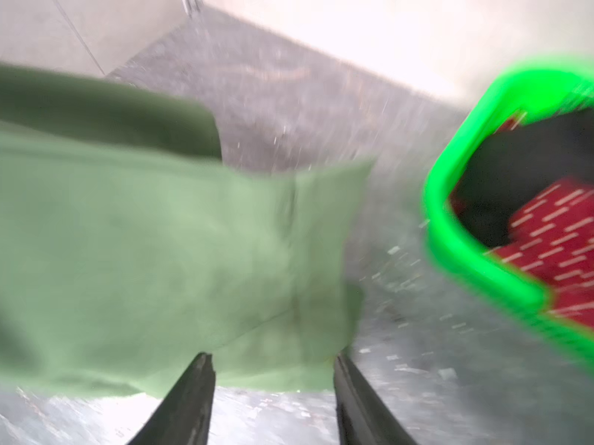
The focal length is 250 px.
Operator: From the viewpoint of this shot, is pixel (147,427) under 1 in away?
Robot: nope
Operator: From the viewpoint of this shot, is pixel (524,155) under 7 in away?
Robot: nope
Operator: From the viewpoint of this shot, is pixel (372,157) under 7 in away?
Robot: nope
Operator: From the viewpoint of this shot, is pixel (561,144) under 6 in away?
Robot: nope
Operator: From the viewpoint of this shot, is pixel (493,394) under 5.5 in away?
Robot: nope
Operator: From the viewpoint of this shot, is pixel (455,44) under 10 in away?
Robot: nope
